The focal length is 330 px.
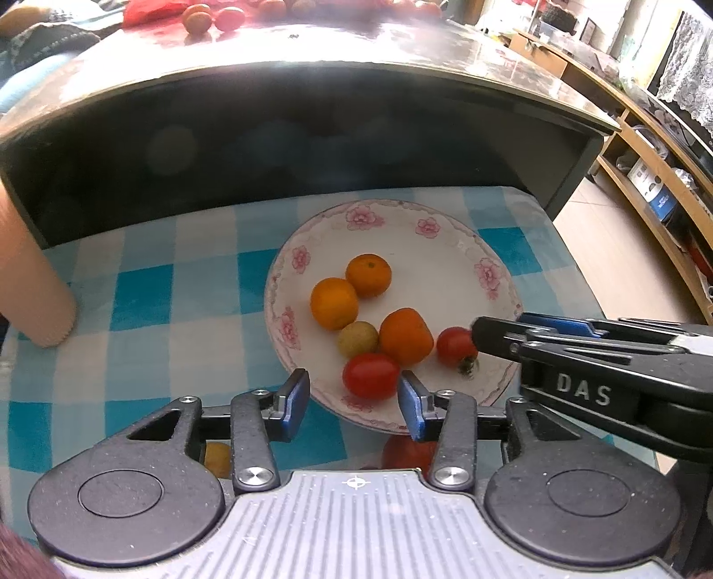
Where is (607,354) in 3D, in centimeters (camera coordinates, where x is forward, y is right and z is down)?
(9.3, 9.0, 1.9)

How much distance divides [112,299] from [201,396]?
12.1 centimetres

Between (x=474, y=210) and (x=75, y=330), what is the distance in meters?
0.39

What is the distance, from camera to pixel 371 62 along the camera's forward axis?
0.18m

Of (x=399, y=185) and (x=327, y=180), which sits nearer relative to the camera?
(x=327, y=180)

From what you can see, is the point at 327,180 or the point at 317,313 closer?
the point at 317,313

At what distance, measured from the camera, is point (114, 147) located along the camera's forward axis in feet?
0.60

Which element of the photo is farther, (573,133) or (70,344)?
(573,133)

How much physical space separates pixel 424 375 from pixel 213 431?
157 mm

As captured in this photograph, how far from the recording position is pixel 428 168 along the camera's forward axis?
29.6cm

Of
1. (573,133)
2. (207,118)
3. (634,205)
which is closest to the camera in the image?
(207,118)

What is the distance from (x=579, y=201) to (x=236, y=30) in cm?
115.3

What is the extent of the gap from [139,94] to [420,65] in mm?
198

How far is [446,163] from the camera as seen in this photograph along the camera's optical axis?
0.965ft

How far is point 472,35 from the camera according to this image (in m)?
0.38

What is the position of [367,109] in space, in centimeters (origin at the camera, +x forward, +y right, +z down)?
(22.4, 0.9, -14.7)

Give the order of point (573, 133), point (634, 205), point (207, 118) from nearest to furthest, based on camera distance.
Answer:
point (207, 118)
point (573, 133)
point (634, 205)

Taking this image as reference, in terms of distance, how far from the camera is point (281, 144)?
0.776 feet

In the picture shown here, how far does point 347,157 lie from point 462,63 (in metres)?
0.14

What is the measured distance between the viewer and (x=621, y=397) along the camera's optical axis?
8.1 cm

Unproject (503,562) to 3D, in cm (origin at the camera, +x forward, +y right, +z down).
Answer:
(3.6, 2.3, 4.1)

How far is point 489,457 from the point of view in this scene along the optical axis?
20.2 cm

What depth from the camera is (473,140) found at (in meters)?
0.27
